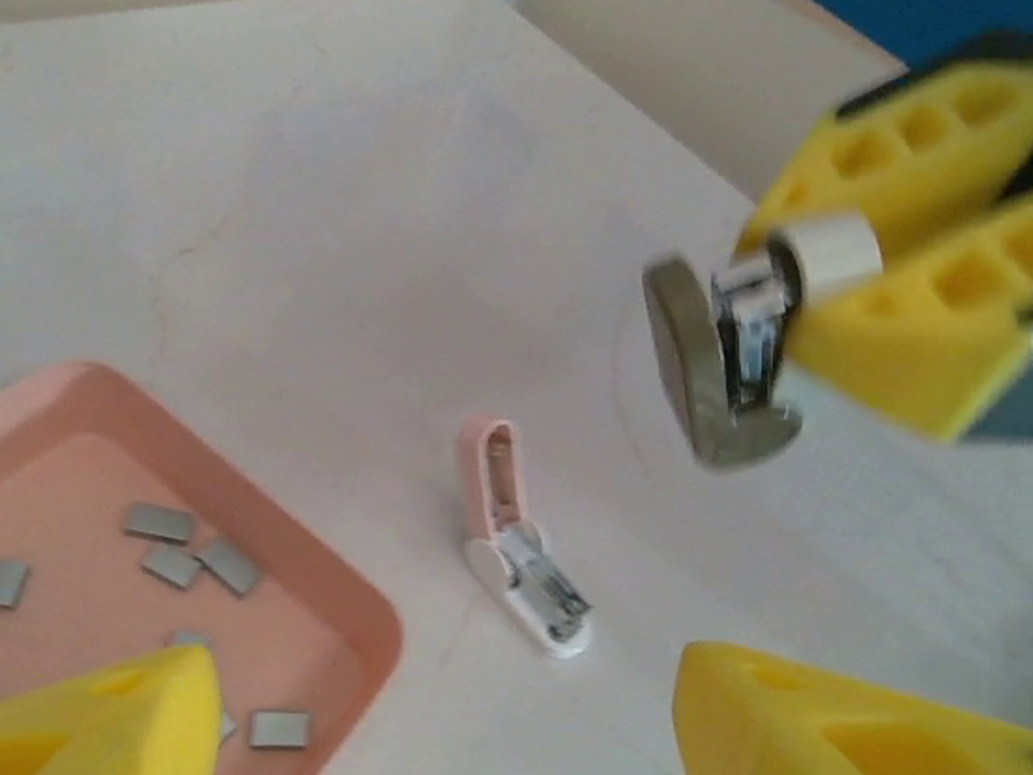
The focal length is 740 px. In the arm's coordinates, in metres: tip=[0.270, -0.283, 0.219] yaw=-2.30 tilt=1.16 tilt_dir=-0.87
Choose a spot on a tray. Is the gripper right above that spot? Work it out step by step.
Tray: pixel (371, 624)
Where the gripper would land: below the image
Offset right in the image ≈ 0.025 m
Offset up in the image ≈ 0.085 m
Image right, in the arm's axes = (cos(yaw), sin(yaw)) = (cos(-2.30), sin(-2.30)) = (-0.666, -0.746)
Image up, in the arm's axes = (-sin(yaw), cos(yaw)) = (0.746, -0.666)
Move = offset right × image right + offset up × image up = 0.025 × (-0.666, -0.746) + 0.085 × (0.746, -0.666) = (0.047, -0.075) m
New position = tip + move = (0.270, -0.283) + (0.047, -0.075) = (0.317, -0.358) m
Length of the move = √(0.047² + (-0.075)²) = 0.089 m
Lined up (within 0.02 m)? 0.089 ≥ 0.02, so no
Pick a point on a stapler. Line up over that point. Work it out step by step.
Stapler: pixel (517, 558)
Where the gripper would land: below the image
Offset right in the image ≈ 0.088 m
Offset up in the image ≈ 0.121 m
Image right, in the arm's axes = (cos(yaw), sin(yaw)) = (cos(-2.30), sin(-2.30)) = (-0.666, -0.746)
Image up, in the arm's axes = (-sin(yaw), cos(yaw)) = (0.746, -0.666)
Move = offset right × image right + offset up × image up = 0.088 × (-0.666, -0.746) + 0.121 × (0.746, -0.666) = (0.032, -0.146) m
New position = tip + move = (0.270, -0.283) + (0.032, -0.146) = (0.302, -0.429) m
Length of the move = √(0.032² + (-0.146)²) = 0.149 m
Lined up before moving (within 0.02 m)? 0.149 ≥ 0.02, so no
